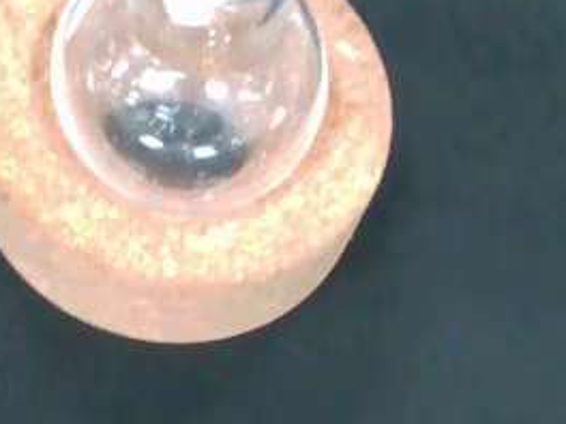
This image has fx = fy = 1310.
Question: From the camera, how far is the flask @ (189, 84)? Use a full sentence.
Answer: The estimated depth of the flask @ (189, 84) from the camera is 0.227 metres.

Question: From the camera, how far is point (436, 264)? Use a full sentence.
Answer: The estimated depth of point (436, 264) from the camera is 0.272 metres.

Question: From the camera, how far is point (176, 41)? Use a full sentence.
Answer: The estimated depth of point (176, 41) from the camera is 0.222 metres.

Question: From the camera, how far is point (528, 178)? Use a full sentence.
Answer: The estimated depth of point (528, 178) from the camera is 0.285 metres.

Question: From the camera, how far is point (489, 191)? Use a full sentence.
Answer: The estimated depth of point (489, 191) from the camera is 0.282 metres.

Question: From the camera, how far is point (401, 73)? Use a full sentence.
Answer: The estimated depth of point (401, 73) from the camera is 0.291 metres.

